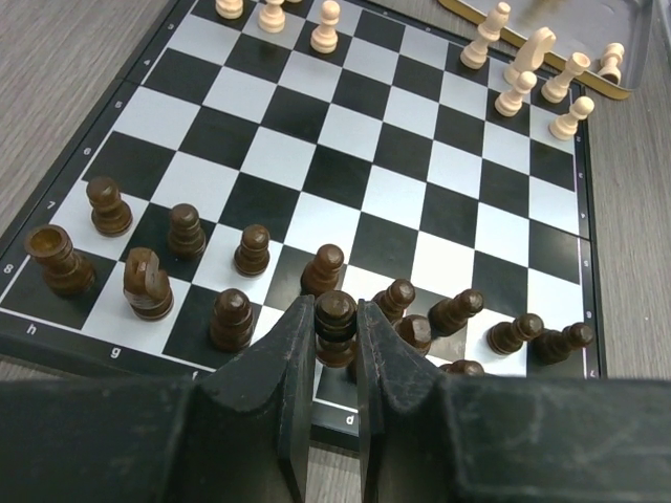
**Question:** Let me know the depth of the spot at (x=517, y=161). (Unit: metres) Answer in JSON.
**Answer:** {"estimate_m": 0.274}

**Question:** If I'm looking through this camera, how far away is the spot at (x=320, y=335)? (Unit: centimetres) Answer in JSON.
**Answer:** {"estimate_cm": 14.0}

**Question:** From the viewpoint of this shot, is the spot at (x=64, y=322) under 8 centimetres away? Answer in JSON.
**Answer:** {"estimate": false}

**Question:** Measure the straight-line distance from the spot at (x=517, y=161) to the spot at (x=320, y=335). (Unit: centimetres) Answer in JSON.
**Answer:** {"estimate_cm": 19.4}

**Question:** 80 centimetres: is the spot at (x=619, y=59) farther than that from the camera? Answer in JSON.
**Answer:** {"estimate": false}

